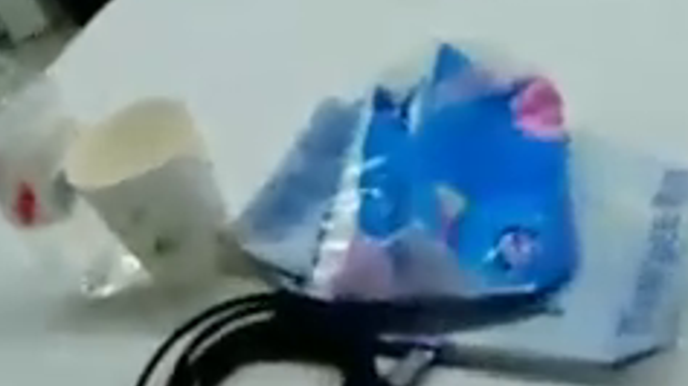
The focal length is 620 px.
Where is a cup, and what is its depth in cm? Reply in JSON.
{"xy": [134, 166], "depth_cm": 27.6}
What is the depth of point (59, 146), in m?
0.28
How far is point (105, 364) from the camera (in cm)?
29.5
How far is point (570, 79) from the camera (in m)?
0.34
